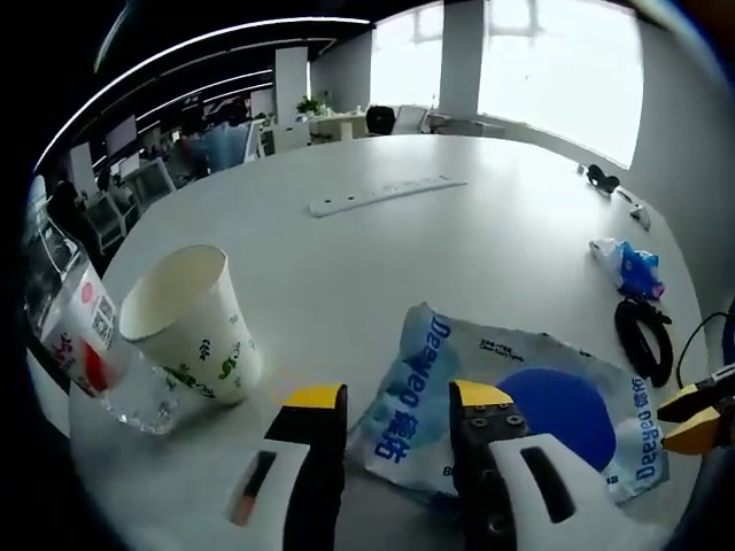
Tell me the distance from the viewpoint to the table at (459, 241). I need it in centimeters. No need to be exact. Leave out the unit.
26

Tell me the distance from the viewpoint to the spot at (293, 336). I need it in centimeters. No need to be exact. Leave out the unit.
16

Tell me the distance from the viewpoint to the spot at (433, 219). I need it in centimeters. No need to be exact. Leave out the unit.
30

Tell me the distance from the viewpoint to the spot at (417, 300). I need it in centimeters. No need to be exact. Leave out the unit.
19

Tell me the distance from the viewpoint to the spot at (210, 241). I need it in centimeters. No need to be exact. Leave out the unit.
26

